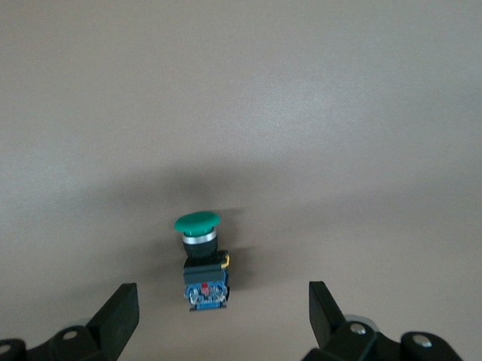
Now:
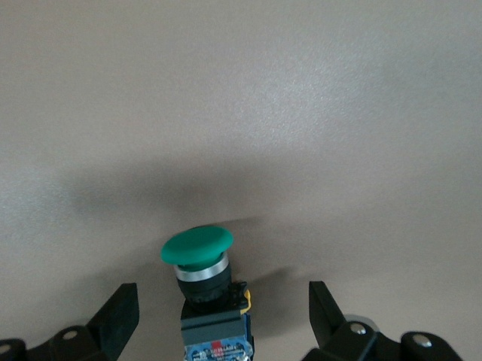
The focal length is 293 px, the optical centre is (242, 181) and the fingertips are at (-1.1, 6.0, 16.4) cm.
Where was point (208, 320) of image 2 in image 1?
[200, 269]
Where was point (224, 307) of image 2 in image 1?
[211, 262]
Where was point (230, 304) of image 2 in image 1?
[215, 261]
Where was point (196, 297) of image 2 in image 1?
[194, 254]
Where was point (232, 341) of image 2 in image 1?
[214, 284]
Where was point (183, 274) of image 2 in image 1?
[186, 238]
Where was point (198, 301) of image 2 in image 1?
[195, 257]
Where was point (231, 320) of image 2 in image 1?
[215, 270]
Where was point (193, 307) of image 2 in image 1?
[191, 260]
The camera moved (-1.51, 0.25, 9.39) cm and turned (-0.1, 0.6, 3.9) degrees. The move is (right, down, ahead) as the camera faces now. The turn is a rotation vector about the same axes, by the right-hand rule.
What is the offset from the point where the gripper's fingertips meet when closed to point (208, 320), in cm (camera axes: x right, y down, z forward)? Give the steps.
Match in image 1: (200, 269)
Lens distortion: small
Without the rotation = (200, 269) rotated by (0.1, -0.6, -3.9) degrees = (203, 271)
Parallax in y = 271 - 320 = -49 px
Pixels from centre = 271 - 181 = 90 px
Depth = (focal length * move down - pixels from centre * move ahead) / parallax = (293 * 0.25 - 90 * 9.39) / (-49) = (73.25 - 845.1) / (-49) = -771.85 / (-49) = 15.8 cm
Right of the camera = (x - centre x) * depth / focal length = (208 - 242) * 15.8 / 293 = -1.8 cm
Down from the camera = (y - centre y) * depth / focal length = (320 - 181) * 15.8 / 293 = 7.5 cm
Offset = (right, down, depth) - fingertips = (-1.8, 7.5, 15.8) - (-1.1, 6.0, 16.4) = (-0.7, 1.5, -0.6) cm
Would closing now pinch that exact spot? maybe
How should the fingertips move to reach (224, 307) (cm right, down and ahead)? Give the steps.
Match in image 1: (211, 262)
Lens distortion: small
Without the rotation = (211, 262) rotated by (0.1, -0.6, -3.9) degrees = (213, 264)
Parallax in y = 264 - 307 = -43 px
Pixels from centre = 264 - 181 = 83 px
Depth = (focal length * move down - pixels from centre * move ahead) / parallax = (293 * 0.25 - 83 * 9.39) / (-43) = (73.25 - 779.37) / (-43) = -706.12 / (-43) = 16.4 cm
Right of the camera = (x - centre x) * depth / focal length = (224 - 242) * 16.4 / 293 = -1.0 cm
Down from the camera = (y - centre y) * depth / focal length = (307 - 181) * 16.4 / 293 = 7.1 cm
Offset = (right, down, depth) - fingertips = (-1.0, 7.1, 16.4) - (-1.1, 6.0, 16.4) = (0.1, 1.1, 0.0) cm
Would closing now pinch that exact spot? maybe
